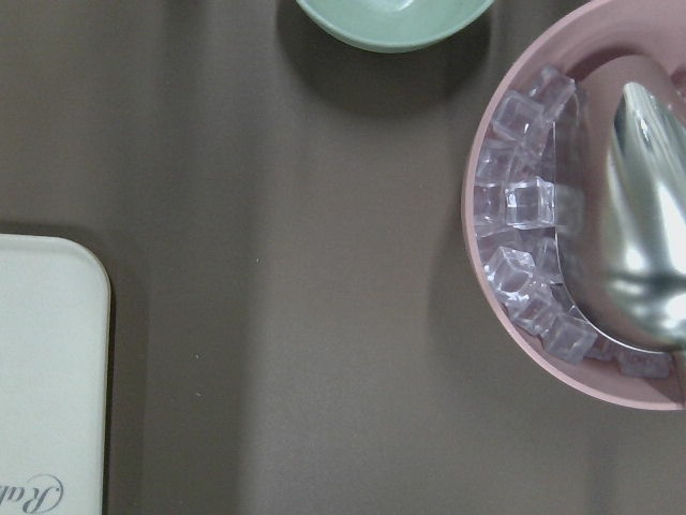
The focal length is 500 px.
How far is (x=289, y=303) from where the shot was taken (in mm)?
325

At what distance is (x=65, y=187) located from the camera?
31.7cm

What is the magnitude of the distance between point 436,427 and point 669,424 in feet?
0.524

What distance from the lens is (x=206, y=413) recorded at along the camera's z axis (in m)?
0.329

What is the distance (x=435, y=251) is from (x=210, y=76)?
0.599 feet

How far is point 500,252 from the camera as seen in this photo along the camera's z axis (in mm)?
255

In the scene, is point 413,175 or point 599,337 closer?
point 599,337

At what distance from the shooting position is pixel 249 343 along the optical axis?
32.6 centimetres

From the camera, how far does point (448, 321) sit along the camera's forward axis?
32.8 centimetres

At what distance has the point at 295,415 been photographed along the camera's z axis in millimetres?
330

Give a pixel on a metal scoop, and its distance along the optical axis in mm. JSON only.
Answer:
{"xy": [643, 247], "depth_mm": 231}

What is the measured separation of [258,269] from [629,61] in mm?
237

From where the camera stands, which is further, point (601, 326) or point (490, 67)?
point (490, 67)

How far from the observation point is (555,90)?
0.839ft

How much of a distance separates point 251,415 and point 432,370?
0.124m

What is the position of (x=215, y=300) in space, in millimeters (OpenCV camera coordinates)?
(-84, 29, 324)

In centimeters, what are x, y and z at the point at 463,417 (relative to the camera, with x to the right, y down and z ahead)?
(8.0, 10.9, 33.3)
